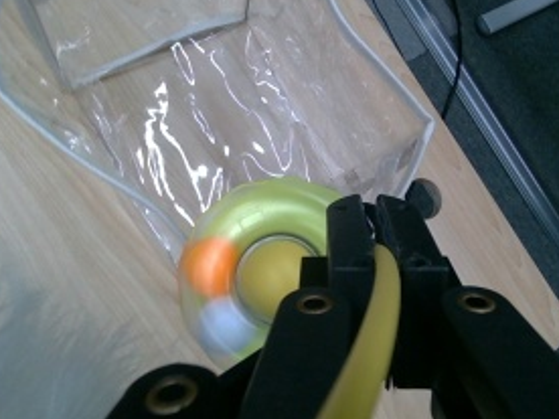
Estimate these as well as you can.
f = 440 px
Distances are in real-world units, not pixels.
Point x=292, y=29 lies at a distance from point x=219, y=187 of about 8.1 inches.
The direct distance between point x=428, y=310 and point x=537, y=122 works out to 62.3 inches.
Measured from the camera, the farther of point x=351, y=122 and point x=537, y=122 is point x=537, y=122.
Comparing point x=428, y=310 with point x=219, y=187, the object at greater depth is point x=219, y=187.
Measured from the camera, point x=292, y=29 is 19.9 inches away.
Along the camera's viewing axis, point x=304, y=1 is 20.3 inches out.
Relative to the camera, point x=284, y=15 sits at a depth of 19.9 inches.
